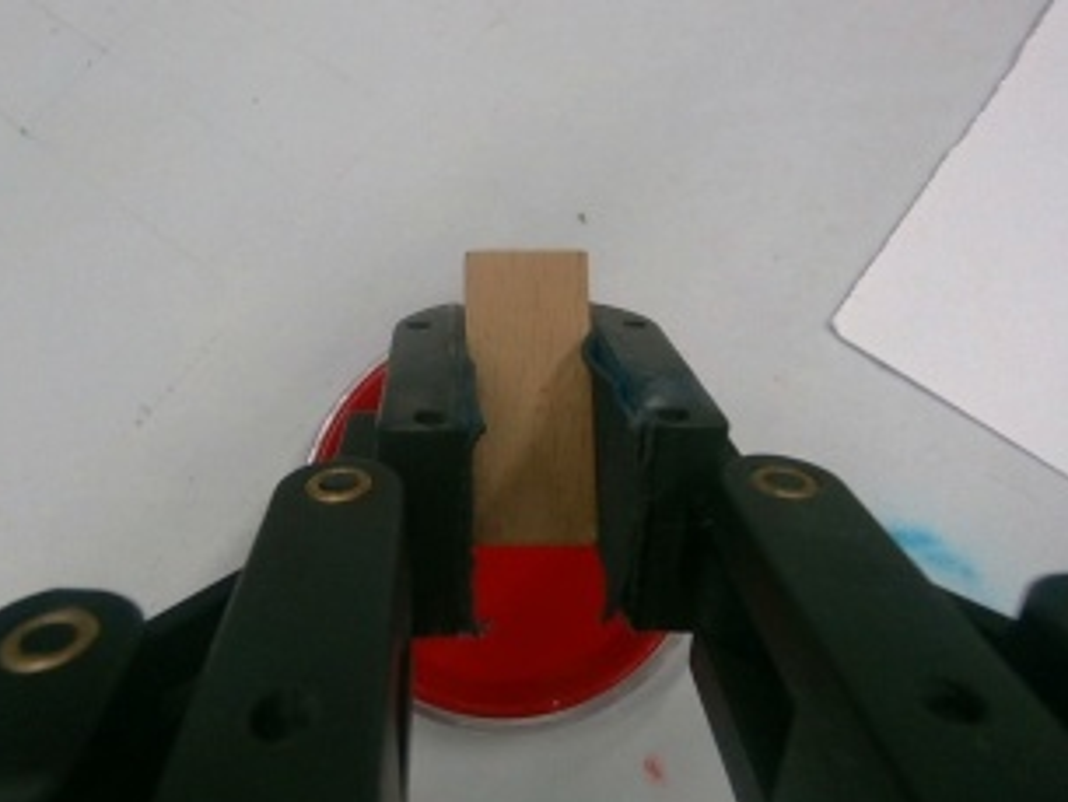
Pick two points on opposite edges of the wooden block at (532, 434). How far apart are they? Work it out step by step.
Physical size: about 4.0 cm
Opposite edges: (526, 249), (536, 543)
Apparent size = sqrt((536 - 526)^2 + (543 - 249)^2) = 294 px
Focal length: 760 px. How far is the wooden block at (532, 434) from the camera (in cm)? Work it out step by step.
Depth = focal length * physical size / apparent size = 760 * 4.0 / 294 = 10.3 cm
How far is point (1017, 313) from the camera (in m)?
0.157
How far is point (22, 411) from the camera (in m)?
0.175
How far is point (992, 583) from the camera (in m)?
0.145
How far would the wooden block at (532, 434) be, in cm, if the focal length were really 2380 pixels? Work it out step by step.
Depth = focal length * physical size / apparent size = 2380 * 4.0 / 294 = 32.4 cm
